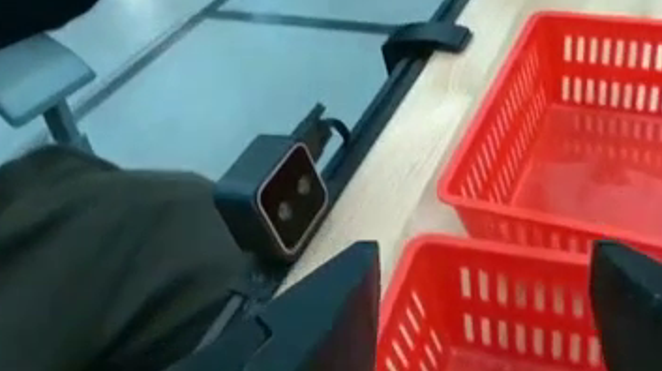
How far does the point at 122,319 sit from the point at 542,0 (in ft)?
1.43

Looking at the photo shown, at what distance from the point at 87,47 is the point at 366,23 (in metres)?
1.07

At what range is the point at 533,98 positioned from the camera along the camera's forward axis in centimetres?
32.1

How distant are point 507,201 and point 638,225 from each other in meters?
0.06

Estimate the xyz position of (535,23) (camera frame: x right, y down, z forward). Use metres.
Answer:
(0.111, -0.088, 0.315)

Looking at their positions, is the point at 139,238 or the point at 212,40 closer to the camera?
the point at 139,238

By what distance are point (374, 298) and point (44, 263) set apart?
53.7 cm

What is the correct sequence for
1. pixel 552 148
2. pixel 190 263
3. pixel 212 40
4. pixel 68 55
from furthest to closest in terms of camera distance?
pixel 212 40 > pixel 68 55 > pixel 190 263 > pixel 552 148

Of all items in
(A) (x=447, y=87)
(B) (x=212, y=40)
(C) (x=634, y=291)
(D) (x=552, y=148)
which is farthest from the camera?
(B) (x=212, y=40)

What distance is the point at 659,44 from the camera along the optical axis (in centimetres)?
29.0

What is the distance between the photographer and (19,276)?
0.56m

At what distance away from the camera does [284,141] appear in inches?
11.59

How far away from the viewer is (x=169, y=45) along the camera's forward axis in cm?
226.6

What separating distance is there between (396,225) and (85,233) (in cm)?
37.7

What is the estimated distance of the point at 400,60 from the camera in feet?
1.42

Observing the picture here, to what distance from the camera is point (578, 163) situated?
0.31 meters

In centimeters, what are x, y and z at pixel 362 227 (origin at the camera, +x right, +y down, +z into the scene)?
(1.7, 2.1, 31.5)

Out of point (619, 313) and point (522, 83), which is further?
point (522, 83)

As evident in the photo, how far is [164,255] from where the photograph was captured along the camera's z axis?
58.1cm

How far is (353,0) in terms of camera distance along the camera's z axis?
2.21 m

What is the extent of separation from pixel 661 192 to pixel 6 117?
0.58 meters

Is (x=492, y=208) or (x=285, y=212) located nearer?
(x=492, y=208)

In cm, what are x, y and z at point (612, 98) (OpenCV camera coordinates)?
(15.8, -4.9, 32.0)
